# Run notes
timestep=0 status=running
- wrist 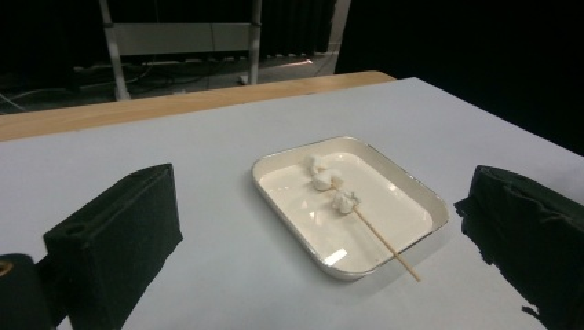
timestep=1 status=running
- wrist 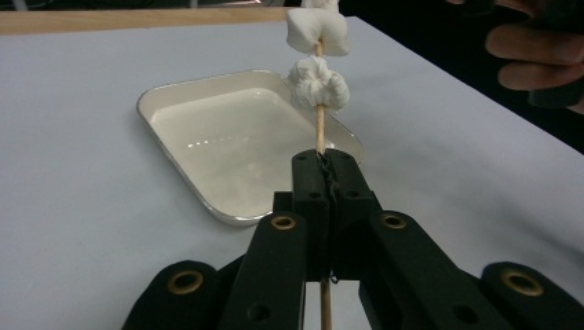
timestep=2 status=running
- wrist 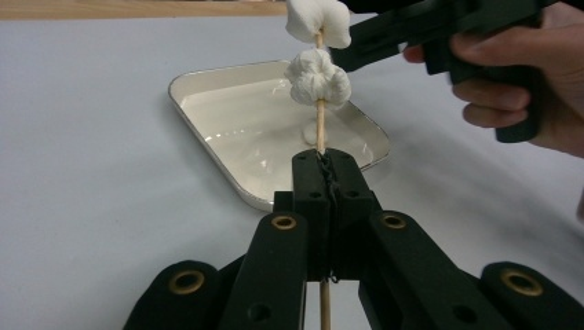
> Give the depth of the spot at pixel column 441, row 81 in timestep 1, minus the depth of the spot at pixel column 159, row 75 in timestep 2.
191mm
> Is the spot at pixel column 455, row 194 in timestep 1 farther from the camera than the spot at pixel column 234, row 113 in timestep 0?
No
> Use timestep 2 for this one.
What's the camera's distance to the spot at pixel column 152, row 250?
About 163mm
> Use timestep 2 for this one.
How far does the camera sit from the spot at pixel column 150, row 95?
About 251mm
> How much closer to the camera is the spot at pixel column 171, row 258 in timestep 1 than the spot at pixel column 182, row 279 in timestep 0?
33mm
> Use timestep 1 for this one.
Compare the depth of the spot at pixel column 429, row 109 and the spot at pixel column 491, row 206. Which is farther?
The spot at pixel column 429, row 109
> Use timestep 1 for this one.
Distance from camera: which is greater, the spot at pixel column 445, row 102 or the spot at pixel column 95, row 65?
The spot at pixel column 445, row 102
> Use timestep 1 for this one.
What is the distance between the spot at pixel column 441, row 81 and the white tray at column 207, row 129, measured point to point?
About 383mm
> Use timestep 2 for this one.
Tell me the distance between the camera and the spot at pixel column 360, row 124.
About 280mm
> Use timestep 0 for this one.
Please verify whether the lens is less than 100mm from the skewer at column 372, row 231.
No
